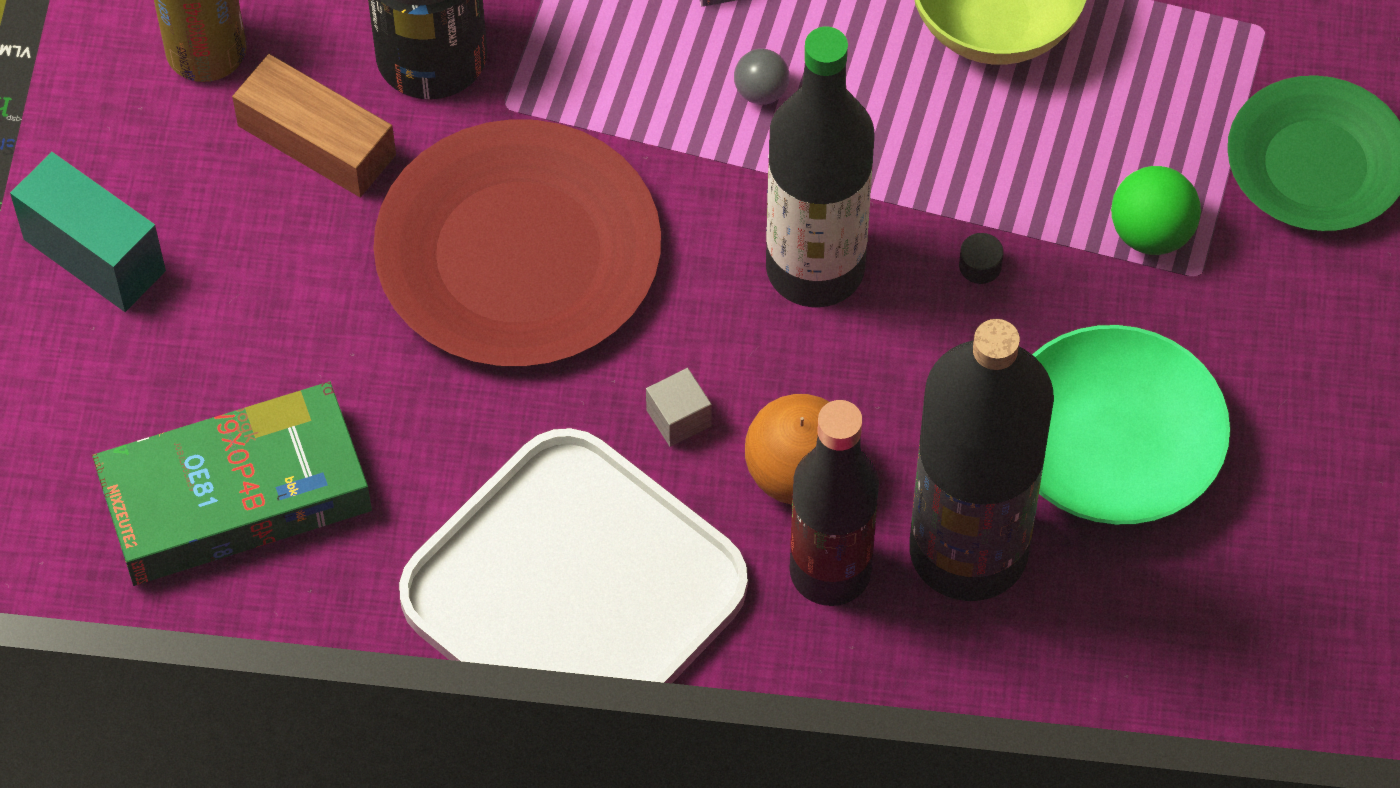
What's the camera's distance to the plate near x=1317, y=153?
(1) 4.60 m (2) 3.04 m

2

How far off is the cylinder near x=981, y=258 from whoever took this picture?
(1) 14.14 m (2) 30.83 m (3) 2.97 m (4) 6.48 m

3

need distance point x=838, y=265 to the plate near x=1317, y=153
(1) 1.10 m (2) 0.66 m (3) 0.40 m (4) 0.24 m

3

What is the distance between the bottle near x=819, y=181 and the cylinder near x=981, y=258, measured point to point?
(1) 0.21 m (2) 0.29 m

1

